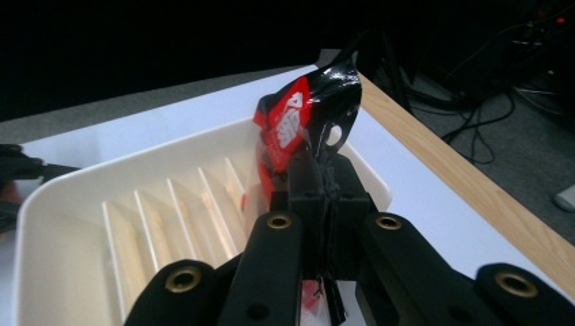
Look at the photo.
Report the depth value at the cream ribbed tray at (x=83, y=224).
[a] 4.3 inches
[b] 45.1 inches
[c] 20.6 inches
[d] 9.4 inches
d

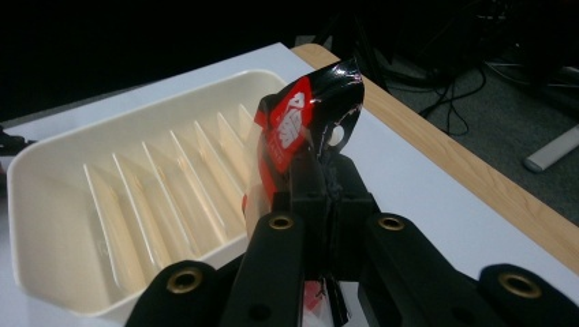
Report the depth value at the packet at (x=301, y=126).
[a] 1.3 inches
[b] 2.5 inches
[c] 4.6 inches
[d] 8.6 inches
c

